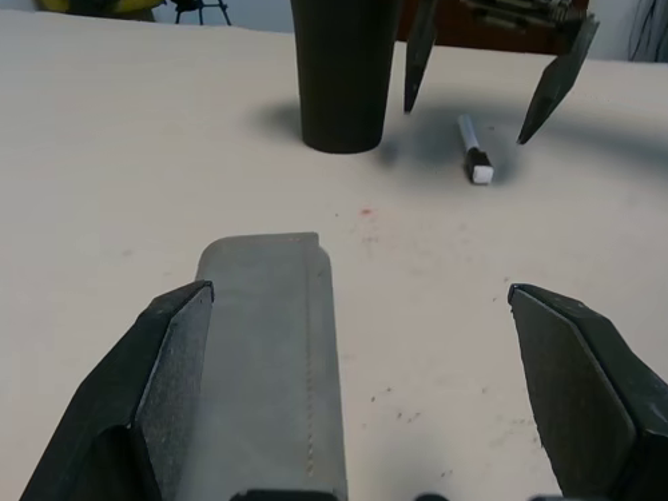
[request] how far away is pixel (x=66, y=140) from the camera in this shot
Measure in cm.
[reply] About 38.6 centimeters
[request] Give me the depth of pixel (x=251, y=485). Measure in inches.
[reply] About 5.5 inches
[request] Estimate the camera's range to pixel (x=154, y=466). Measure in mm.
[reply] About 79 millimeters
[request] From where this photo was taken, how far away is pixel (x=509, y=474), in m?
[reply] About 0.171 meters
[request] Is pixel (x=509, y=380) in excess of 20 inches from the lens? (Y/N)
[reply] N
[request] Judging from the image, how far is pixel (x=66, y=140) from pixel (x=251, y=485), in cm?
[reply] About 33.9 centimeters
